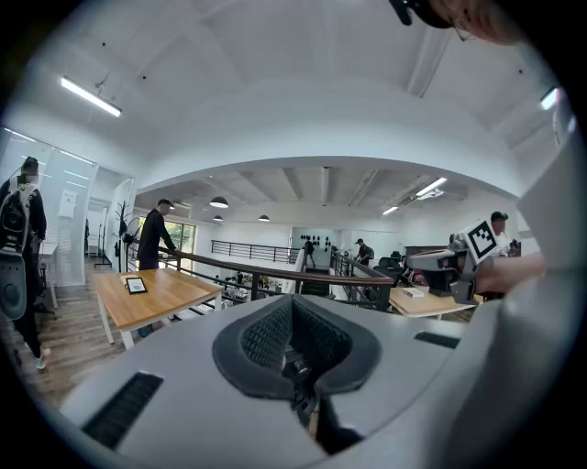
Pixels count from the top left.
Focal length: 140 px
1. Judging from the image, how far is the spot at pixel <197, 161> from the spot at pixel <192, 282>? Measure in m. Leave out the unit.
1.65
2. What's farther from the viewpoint: the spot at pixel <231, 236> or the spot at pixel <400, 128>?
spot at pixel <231, 236>
3. Can you tell how far the spot at pixel <279, 204> is from the camera? Measure in m. Leave out the unit.
7.39
